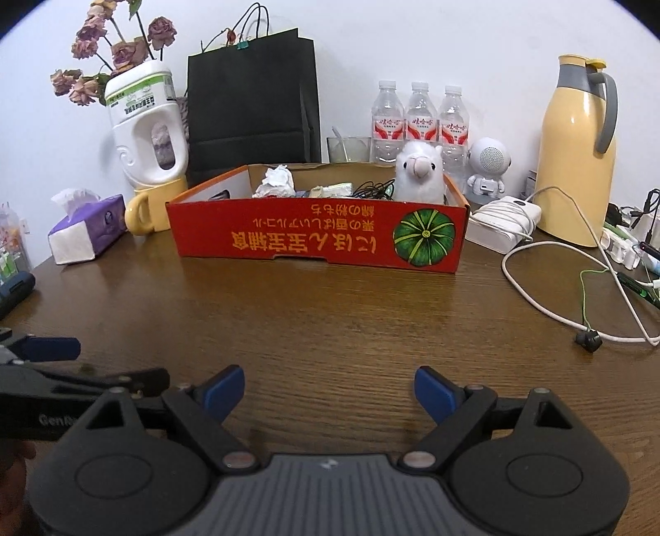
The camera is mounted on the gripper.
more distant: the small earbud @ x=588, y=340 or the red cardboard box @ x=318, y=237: the red cardboard box
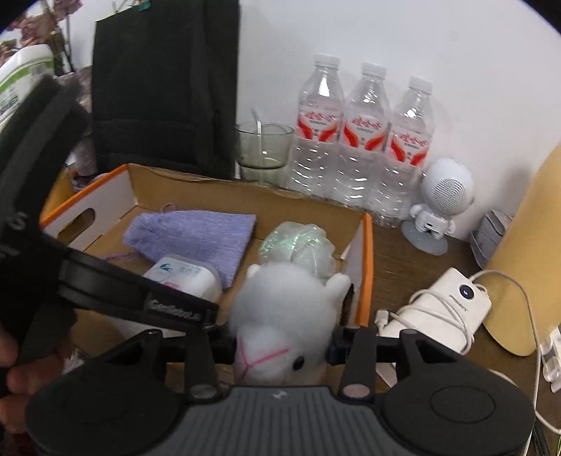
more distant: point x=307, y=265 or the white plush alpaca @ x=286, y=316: point x=307, y=265
